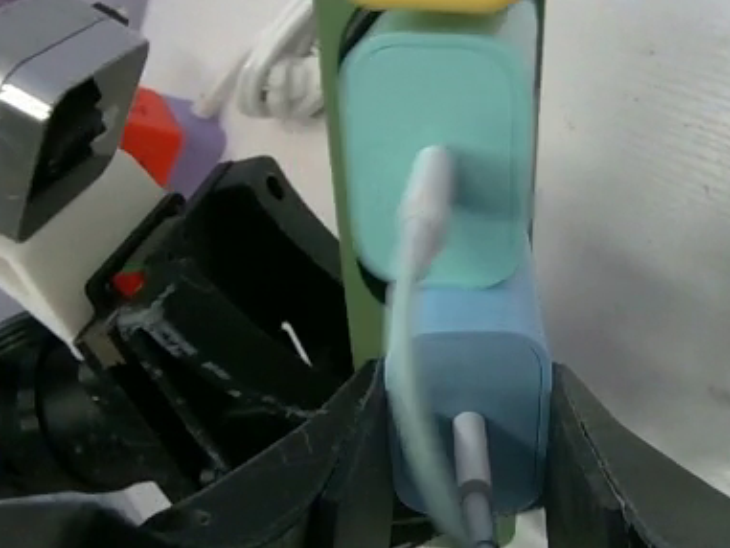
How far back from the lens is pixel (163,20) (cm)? 55.9 cm
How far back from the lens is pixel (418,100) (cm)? 11.0 cm
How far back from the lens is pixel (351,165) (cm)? 11.7 cm
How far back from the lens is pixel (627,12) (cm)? 27.3 cm
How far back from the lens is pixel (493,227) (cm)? 12.1 cm
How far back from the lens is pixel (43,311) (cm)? 18.1 cm
